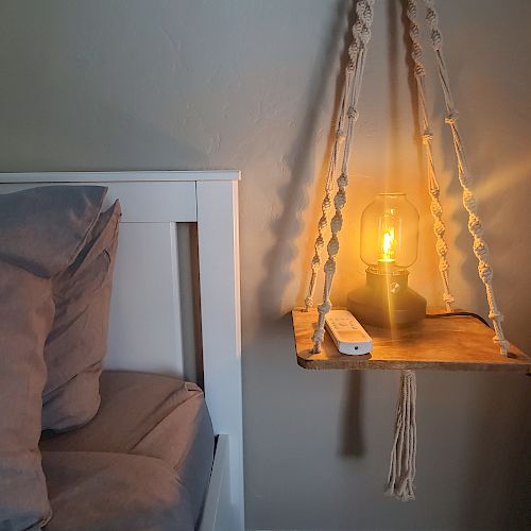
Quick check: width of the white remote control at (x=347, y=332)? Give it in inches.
Approximately 1.9 inches.
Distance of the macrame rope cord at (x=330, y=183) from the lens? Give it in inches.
Approximately 46.7 inches.
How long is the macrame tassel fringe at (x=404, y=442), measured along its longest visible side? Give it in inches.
Approximately 8.8 inches.
